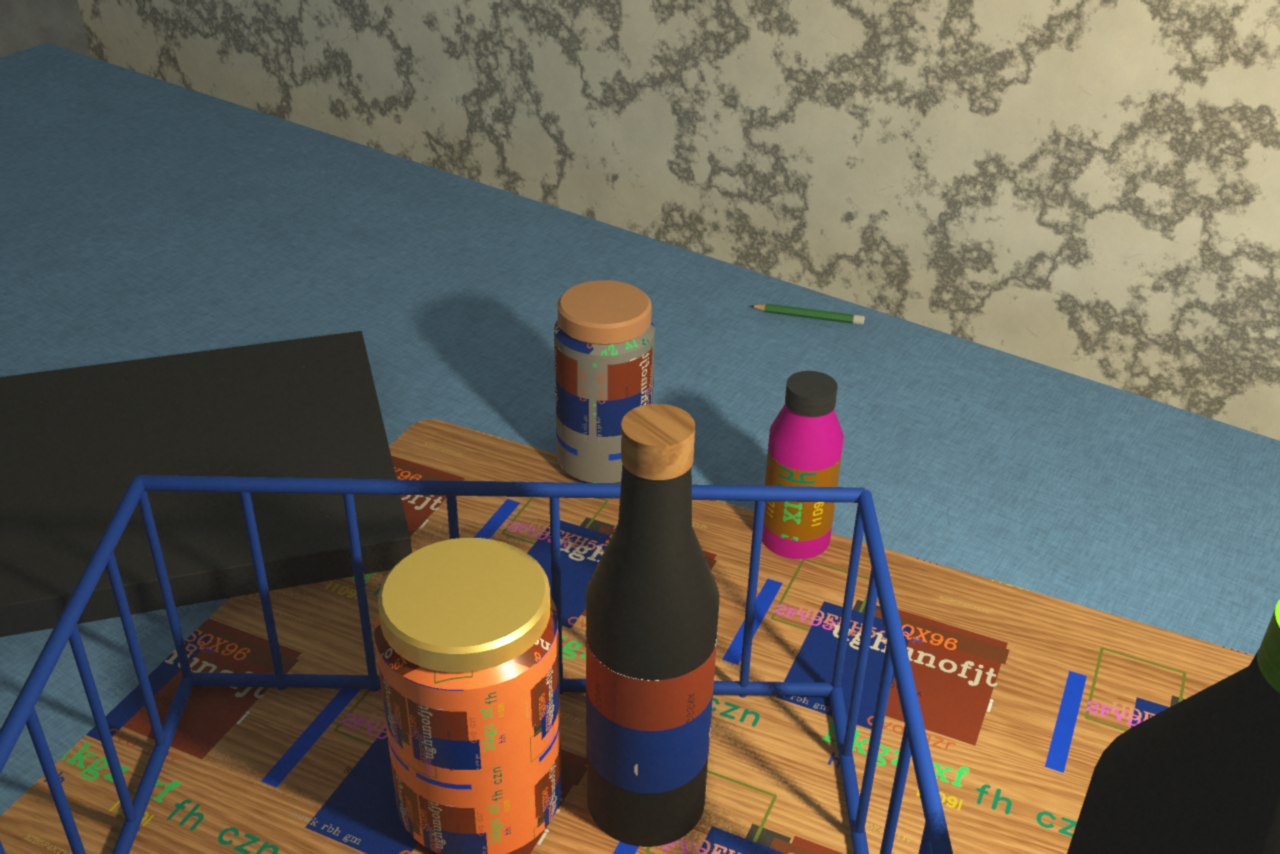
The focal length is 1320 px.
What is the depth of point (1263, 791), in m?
0.337
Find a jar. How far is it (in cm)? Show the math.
Position in the image: (471, 695)
Opposite edges: (383, 698), (559, 694)
Size in pixels = sqrt((559 - 383)**2 + (698 - 694)**2) = 176 px
Physical size ~ 7.9 cm
Distance = focal length * physical size / size in pixels = 1320 * 7.9 / 176 = 59.2 cm
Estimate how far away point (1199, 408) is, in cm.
102.7
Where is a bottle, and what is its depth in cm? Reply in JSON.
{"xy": [803, 463], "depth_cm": 78.1}
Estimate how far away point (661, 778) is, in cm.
61.7
